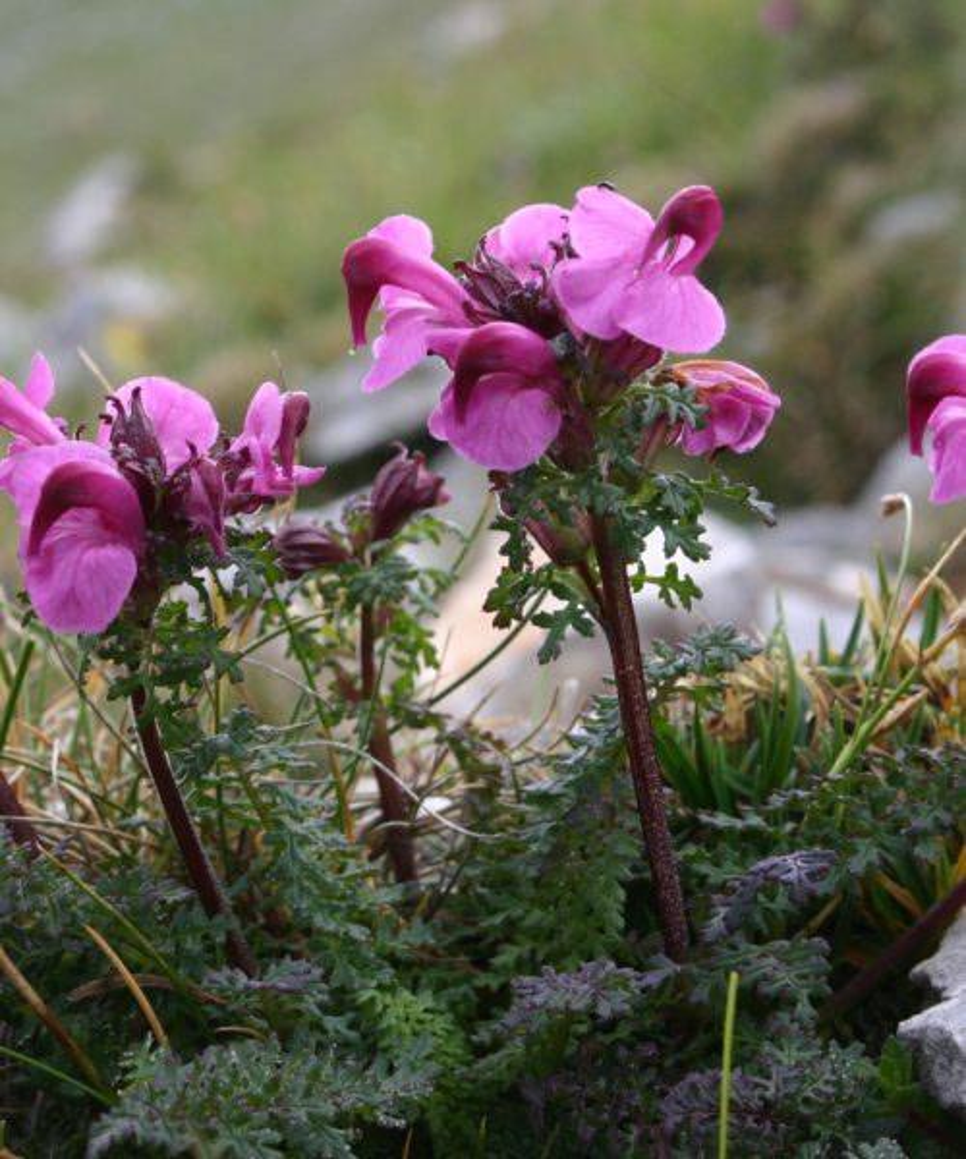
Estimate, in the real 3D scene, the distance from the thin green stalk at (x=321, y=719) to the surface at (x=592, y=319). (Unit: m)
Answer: 0.106 m
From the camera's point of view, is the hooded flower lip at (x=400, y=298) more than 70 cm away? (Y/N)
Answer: N
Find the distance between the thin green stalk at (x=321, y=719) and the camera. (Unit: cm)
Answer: 37.1 cm
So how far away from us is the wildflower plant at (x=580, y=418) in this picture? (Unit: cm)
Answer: 30.1 cm
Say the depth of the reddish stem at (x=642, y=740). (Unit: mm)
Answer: 320 mm
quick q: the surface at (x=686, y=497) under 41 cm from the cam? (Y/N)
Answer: Y
